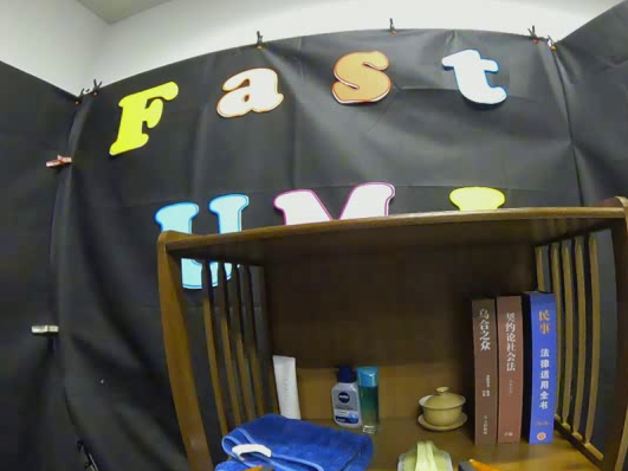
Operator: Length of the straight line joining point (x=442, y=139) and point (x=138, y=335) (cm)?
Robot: 116.0 cm or so.
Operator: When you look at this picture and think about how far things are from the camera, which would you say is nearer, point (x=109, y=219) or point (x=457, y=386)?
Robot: That's point (x=457, y=386).
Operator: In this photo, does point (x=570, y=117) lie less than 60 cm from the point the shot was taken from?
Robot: no
